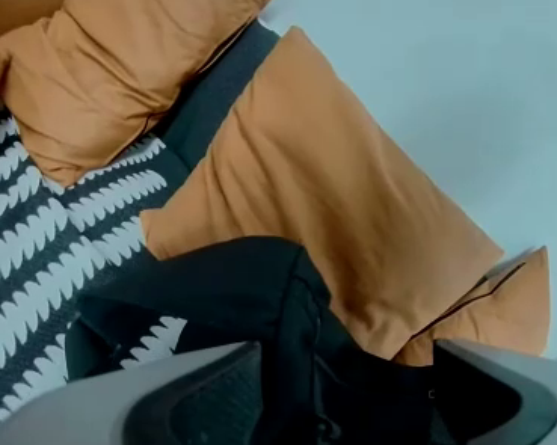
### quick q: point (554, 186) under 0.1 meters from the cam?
no

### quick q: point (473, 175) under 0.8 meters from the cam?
yes

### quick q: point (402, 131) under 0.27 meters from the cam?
no

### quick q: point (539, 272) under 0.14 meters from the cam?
no

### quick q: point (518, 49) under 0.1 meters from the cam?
no

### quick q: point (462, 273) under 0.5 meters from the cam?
yes

